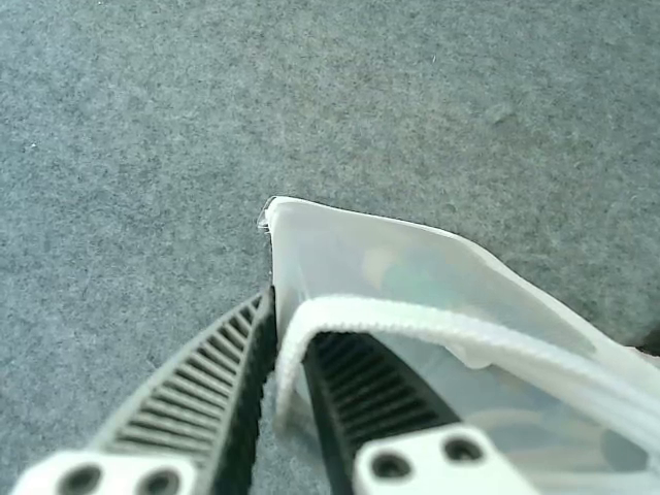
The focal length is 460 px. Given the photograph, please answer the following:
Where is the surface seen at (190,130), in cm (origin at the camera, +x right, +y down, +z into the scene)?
(-8.3, -7.2, 28.0)

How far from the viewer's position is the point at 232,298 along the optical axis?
26.0 centimetres

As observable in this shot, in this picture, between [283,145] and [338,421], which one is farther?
[283,145]

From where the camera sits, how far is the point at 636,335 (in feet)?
0.88

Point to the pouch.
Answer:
[433, 310]

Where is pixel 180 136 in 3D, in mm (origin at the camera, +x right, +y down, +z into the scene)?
(-88, -68, 279)

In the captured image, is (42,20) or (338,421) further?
(42,20)

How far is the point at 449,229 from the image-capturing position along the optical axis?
0.905ft

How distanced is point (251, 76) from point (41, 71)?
4.94 inches

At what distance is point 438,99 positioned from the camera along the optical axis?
29.3cm

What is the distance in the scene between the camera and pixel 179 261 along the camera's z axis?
0.26 metres

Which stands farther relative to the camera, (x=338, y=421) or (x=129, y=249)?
(x=129, y=249)

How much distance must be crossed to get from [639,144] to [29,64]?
0.38m

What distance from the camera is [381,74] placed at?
29.5 centimetres

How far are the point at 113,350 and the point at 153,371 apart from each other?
0.080ft

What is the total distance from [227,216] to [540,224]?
7.32 inches

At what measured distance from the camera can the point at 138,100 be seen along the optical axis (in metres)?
0.28

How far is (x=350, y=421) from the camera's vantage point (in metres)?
0.09
